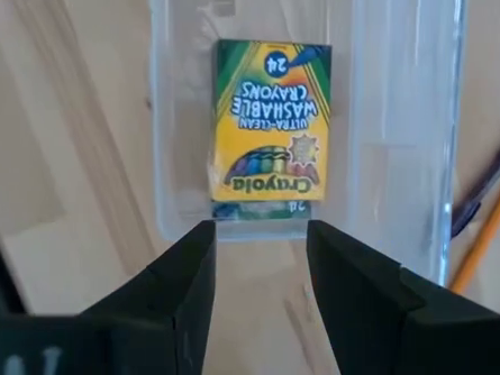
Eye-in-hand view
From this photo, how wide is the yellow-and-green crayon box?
About 7.3 cm.
